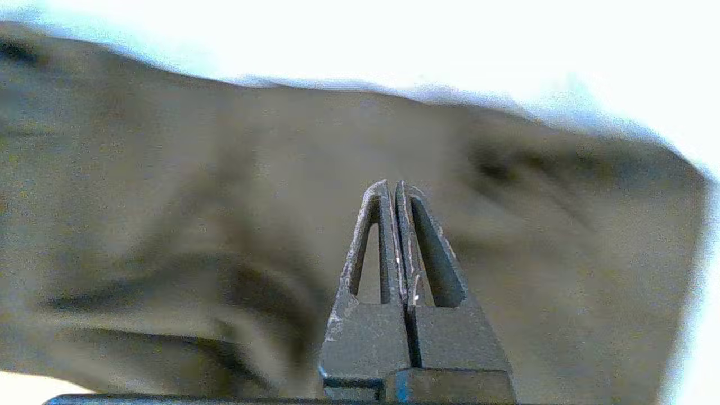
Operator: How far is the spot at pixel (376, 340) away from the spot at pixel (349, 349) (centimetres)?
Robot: 0.6 centimetres
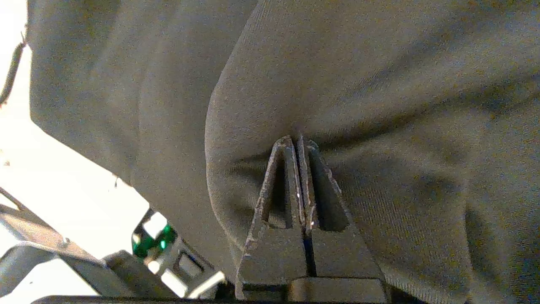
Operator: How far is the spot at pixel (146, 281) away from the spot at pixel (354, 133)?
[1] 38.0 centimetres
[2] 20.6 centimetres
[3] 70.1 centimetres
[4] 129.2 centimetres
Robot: 1
